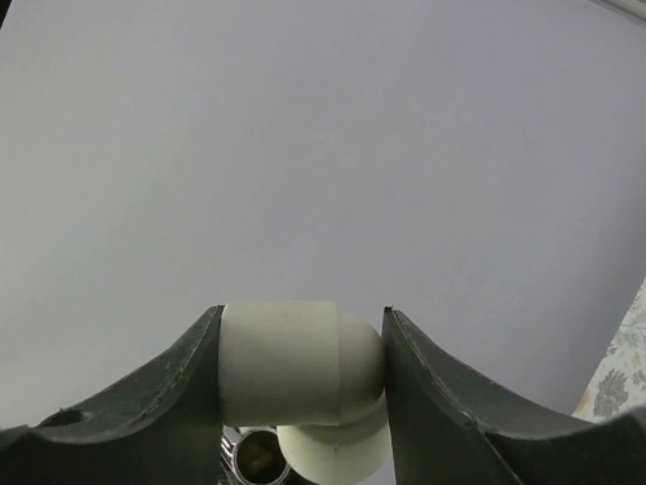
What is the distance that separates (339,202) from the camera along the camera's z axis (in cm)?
71.2

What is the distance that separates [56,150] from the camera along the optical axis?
69.9 cm

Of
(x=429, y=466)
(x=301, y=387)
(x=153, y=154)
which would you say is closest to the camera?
(x=429, y=466)

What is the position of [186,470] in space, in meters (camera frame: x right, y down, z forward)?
(-0.024, 0.040, 0.087)

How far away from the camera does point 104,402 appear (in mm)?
81

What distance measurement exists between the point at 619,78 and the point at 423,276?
382 millimetres

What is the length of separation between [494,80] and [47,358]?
0.746 metres

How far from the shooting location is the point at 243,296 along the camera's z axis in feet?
2.352

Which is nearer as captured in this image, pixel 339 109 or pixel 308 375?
pixel 308 375

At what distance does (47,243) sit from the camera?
707 millimetres

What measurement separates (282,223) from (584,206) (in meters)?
0.426

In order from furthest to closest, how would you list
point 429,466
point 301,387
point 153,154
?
point 153,154 → point 301,387 → point 429,466

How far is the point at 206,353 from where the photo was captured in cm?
10.9

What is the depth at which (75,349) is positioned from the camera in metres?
0.717

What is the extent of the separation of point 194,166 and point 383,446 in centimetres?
61.6

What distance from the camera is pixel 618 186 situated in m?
0.715

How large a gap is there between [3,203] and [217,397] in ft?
2.396

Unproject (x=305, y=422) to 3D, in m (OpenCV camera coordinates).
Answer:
(-0.005, 0.048, 0.133)

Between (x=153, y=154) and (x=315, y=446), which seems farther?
(x=153, y=154)

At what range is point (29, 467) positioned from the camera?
4.3 cm

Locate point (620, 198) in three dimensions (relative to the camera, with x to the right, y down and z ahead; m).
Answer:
(0.418, -0.061, 0.716)

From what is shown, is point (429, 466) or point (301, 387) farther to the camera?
point (301, 387)

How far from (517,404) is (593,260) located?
729 millimetres
